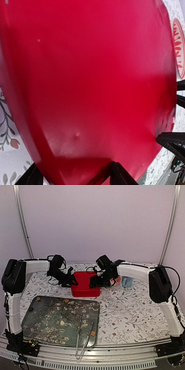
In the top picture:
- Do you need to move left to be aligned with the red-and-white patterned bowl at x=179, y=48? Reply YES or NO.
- NO
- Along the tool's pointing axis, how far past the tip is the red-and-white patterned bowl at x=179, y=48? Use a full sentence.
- The fingertips would come level with the red-and-white patterned bowl at x=179, y=48 after a forward move of 19.6 cm.
